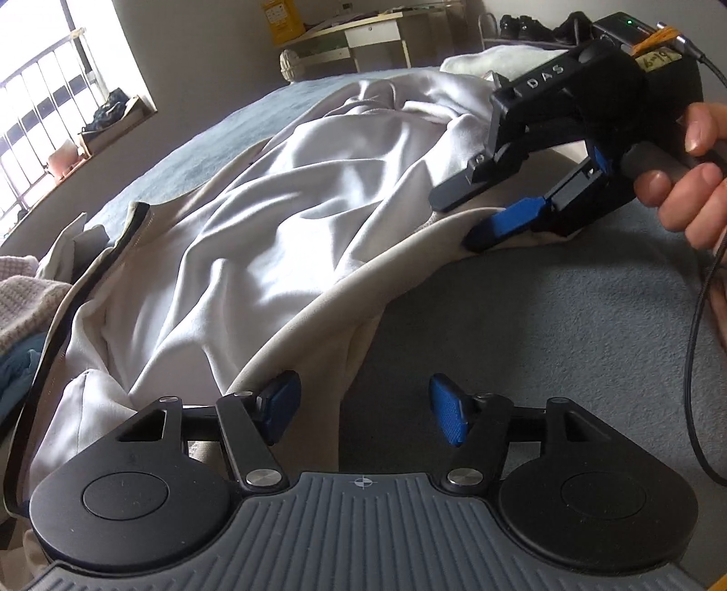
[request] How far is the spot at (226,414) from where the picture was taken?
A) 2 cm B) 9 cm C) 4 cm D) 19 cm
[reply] B) 9 cm
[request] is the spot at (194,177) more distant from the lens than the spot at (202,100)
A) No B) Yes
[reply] A) No
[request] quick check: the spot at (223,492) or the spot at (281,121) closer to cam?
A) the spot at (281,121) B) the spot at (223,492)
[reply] B) the spot at (223,492)
